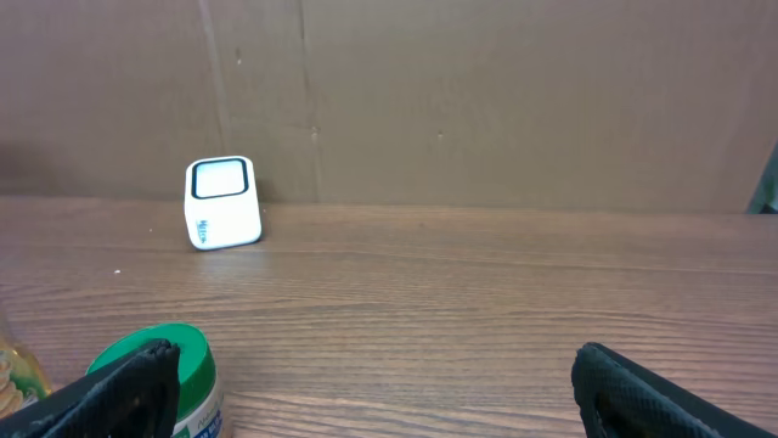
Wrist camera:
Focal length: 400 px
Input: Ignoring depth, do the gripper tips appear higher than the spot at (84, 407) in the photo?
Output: Yes.
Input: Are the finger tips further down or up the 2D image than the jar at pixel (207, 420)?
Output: Up.
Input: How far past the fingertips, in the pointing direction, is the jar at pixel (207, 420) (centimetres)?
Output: 9.0 centimetres.
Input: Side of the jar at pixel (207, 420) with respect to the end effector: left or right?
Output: Left.
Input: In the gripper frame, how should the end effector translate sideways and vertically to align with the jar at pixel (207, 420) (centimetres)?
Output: 10.7 centimetres to the left / 13.7 centimetres down.
